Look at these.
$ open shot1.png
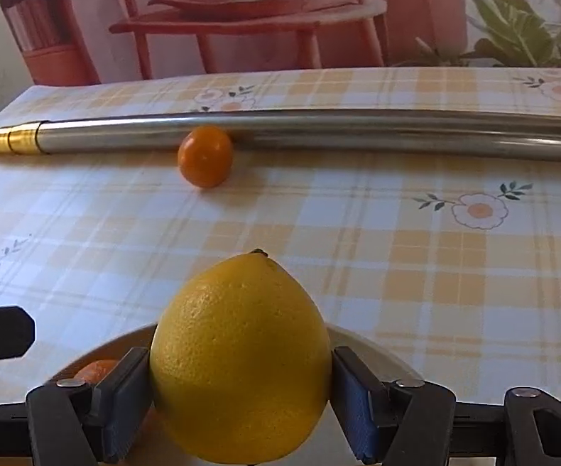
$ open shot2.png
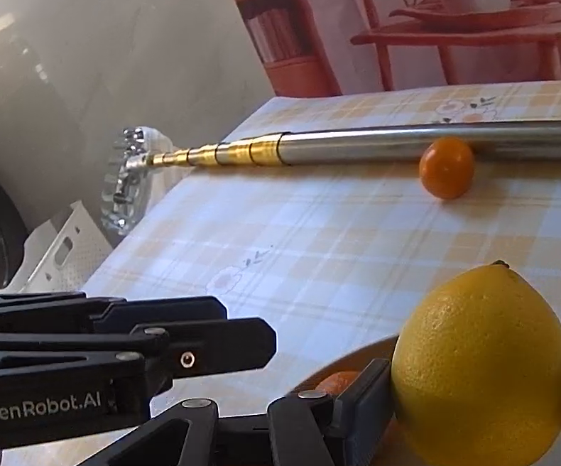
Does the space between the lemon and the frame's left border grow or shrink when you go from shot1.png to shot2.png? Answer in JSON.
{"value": "grow"}
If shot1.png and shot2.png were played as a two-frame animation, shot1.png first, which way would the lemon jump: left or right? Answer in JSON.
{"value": "right"}
